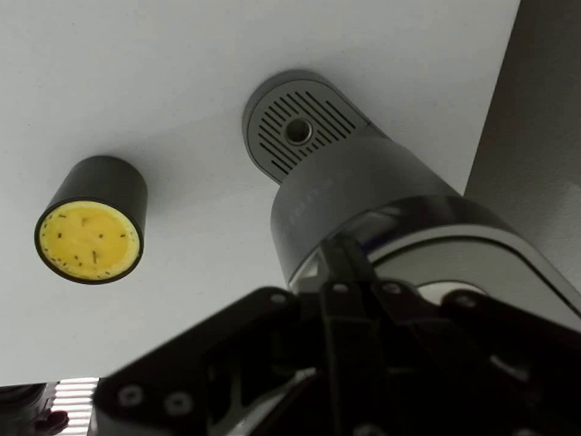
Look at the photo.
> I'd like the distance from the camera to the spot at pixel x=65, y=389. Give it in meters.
1.037
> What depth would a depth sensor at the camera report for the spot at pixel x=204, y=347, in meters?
0.098
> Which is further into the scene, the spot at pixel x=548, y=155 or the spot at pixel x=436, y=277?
spot at pixel x=548, y=155
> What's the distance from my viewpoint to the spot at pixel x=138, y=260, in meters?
0.388
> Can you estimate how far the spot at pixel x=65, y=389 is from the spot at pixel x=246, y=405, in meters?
1.128
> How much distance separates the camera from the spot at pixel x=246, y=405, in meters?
0.111
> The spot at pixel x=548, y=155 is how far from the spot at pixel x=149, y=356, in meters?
0.707
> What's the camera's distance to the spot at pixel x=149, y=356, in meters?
0.095
